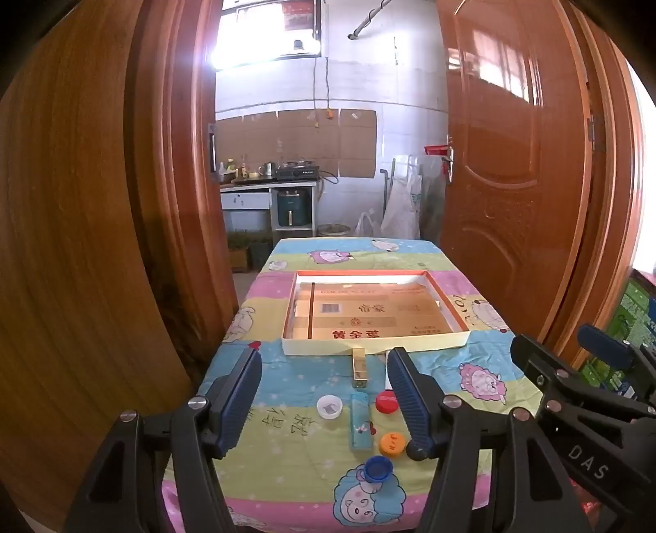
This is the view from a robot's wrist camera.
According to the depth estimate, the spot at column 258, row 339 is 0.40 meters from the camera.
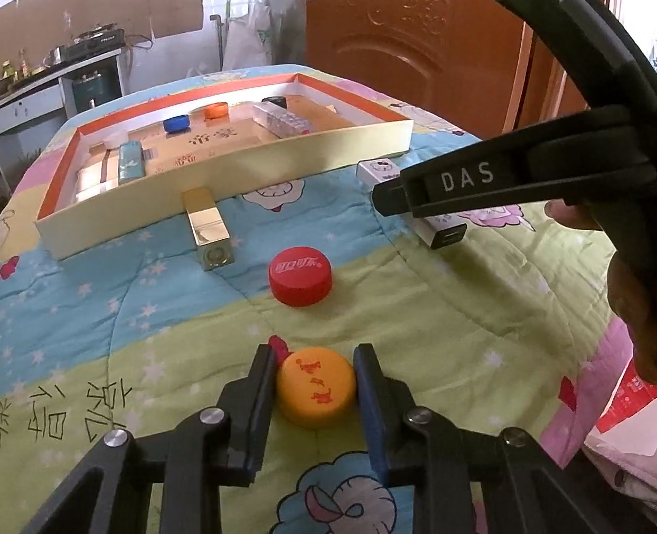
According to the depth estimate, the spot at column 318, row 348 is 0.12 meters from the camera.
